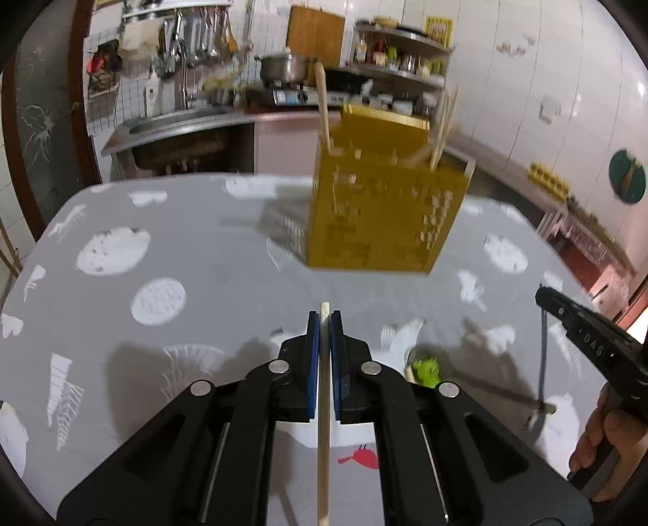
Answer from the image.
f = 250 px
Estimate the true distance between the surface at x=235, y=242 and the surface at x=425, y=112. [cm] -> 189.8 centimeters
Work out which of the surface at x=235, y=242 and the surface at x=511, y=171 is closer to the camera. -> The surface at x=235, y=242
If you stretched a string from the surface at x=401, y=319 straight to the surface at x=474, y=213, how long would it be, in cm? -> 33.8 centimeters
